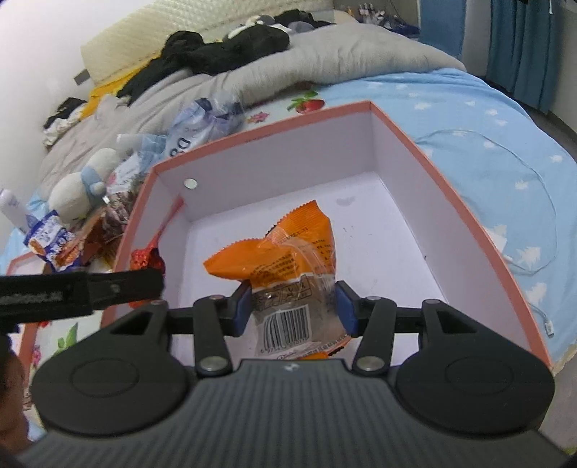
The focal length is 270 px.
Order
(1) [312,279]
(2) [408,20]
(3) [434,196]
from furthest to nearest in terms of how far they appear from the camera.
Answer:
(2) [408,20] > (3) [434,196] > (1) [312,279]

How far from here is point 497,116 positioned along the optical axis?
16.27 inches

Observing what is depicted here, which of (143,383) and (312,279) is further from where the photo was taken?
(312,279)

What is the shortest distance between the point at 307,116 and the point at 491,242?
248 millimetres

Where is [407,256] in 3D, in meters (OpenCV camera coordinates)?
(0.127, 0.036, 0.276)

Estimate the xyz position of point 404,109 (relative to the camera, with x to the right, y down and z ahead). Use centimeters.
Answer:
(22.5, -23.0, 47.1)

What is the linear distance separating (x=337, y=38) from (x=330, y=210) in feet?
2.05

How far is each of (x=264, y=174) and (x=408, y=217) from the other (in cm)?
19.6

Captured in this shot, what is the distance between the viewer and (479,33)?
120.6 centimetres

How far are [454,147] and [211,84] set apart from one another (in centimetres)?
57.3

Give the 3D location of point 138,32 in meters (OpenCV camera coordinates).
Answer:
(-1.042, -1.293, 1.226)

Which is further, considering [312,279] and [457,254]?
[457,254]

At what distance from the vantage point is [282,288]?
0.13m

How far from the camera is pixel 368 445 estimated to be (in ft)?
0.11

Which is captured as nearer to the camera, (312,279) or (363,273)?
(312,279)

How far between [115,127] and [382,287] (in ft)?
2.40

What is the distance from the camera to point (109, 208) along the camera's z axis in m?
0.41

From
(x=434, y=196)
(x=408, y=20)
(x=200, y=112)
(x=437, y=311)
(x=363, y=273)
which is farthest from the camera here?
(x=408, y=20)

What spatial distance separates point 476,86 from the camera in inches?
19.15

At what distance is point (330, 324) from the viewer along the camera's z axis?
0.13 m

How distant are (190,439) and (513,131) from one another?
2.014 feet

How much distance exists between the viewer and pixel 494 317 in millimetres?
137

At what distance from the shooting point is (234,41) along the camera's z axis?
2.288 feet
